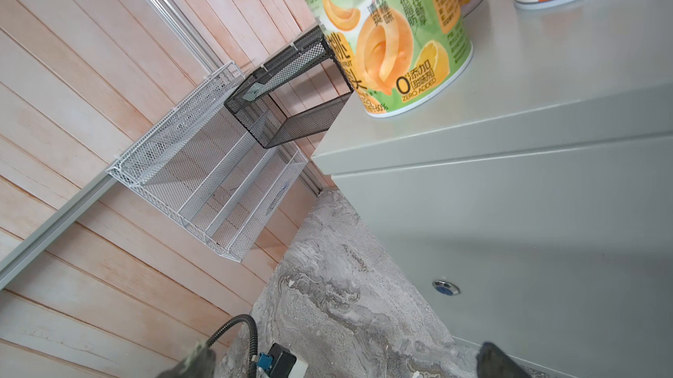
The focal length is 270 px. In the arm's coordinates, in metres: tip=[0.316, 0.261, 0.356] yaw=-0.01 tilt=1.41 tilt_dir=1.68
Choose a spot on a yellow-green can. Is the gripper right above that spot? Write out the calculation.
Yellow-green can: pixel (389, 17)
Spot straight below the gripper: (339, 358)
Error right in the image ≈ 0.067 m
Error up in the image ≈ 0.114 m
Image right, in the arm's axes = (cos(yaw), sin(yaw)) = (cos(-0.01), sin(-0.01)) = (1.000, -0.010)
Image up, in the arm's axes = (-sin(yaw), cos(yaw)) = (0.010, 1.000)
Move = error right · image right + error up · image up = 0.067 · (1.000, -0.010) + 0.114 · (0.010, 1.000) = (0.068, 0.113) m
Target = tip + move = (0.316, 0.261) + (0.068, 0.113) = (0.384, 0.374) m
Distance to move = √(0.068² + 0.113²) = 0.132 m
Lined up (within 0.02 m)? 0.132 ≥ 0.02, so no
